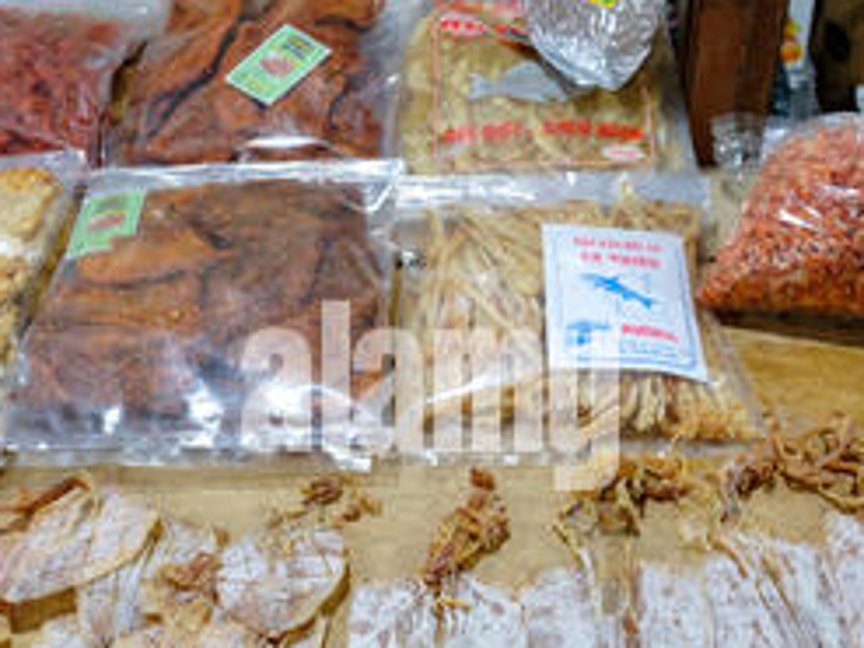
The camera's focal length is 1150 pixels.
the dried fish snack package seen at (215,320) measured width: 328 mm.
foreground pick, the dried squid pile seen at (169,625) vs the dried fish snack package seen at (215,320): The dried squid pile.
